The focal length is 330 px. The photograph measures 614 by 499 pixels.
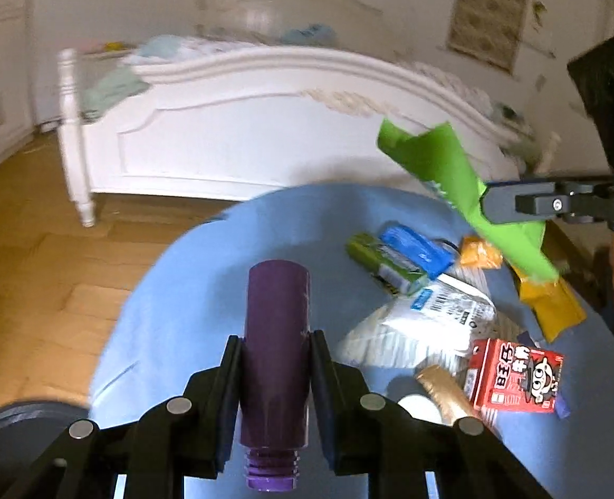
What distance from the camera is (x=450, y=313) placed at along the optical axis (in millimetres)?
253

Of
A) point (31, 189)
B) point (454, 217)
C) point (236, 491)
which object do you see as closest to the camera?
point (236, 491)

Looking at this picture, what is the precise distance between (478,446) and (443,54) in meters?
3.40

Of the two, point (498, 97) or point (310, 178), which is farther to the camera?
point (498, 97)

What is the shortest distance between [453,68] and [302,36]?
1.48 meters

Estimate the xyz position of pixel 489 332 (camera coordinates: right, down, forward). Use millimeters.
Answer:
(159, 69, 242)

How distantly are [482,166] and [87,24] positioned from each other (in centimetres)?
278.0

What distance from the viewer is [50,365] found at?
621 millimetres

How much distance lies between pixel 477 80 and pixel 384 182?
2.28 meters

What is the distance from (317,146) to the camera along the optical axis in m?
1.03

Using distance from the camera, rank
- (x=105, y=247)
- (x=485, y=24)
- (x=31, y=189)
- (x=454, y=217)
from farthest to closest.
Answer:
(x=485, y=24) > (x=31, y=189) > (x=105, y=247) > (x=454, y=217)

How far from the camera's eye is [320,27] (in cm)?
225.6

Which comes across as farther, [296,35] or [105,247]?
[296,35]

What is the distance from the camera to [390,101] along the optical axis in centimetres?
93.9

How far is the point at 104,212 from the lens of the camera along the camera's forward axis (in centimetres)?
116.2

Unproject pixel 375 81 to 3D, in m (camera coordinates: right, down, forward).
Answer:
(0.222, -0.516, 0.893)

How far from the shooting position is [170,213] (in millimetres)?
1234

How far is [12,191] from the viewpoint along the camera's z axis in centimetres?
115.9

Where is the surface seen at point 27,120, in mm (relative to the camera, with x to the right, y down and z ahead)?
(-2012, -999, 1573)

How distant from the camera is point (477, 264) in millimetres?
343

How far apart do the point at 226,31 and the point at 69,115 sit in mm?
2122

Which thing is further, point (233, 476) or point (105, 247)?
point (105, 247)

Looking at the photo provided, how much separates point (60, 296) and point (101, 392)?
0.91 meters
